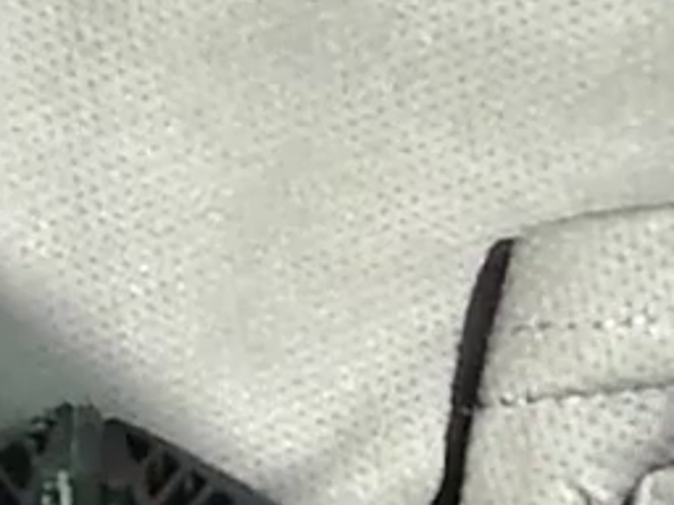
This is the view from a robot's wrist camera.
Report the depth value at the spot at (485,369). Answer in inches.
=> 5.3 in.
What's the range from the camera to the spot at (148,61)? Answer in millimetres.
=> 129 mm.
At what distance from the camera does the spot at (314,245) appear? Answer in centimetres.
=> 13.4 cm.
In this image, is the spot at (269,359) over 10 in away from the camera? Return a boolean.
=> False
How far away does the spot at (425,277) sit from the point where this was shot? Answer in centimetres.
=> 13.6 cm.
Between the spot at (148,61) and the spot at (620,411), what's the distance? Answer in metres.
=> 0.063 m.
